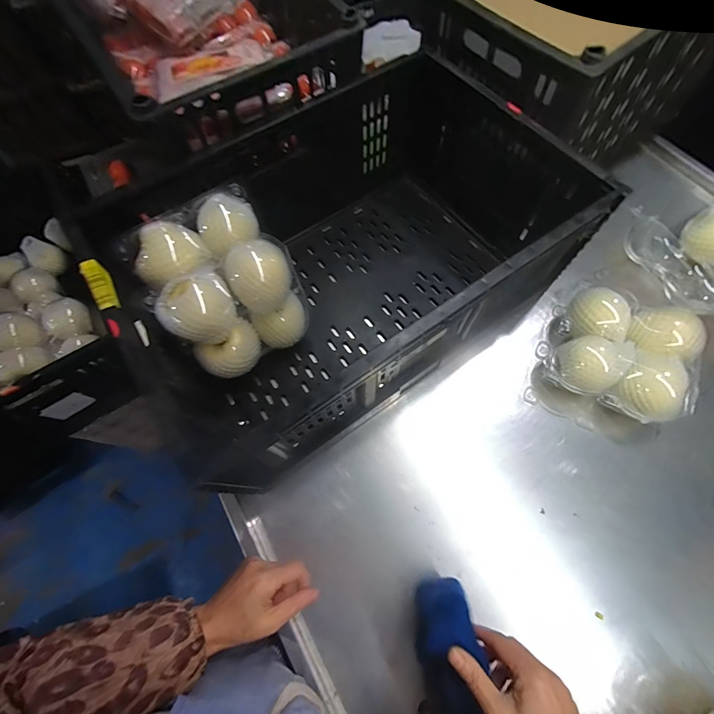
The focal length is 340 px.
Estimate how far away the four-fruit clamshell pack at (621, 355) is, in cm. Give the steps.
Edges: (538, 345), (698, 387)
True size ~ 25.3 cm
Apparent size = sqrt((698 - 538)**2 + (387 - 345)**2) = 165 px
Distance from the camera = focal length * true size / apparent size = 340 * 25.3 / 165 = 52.1 cm
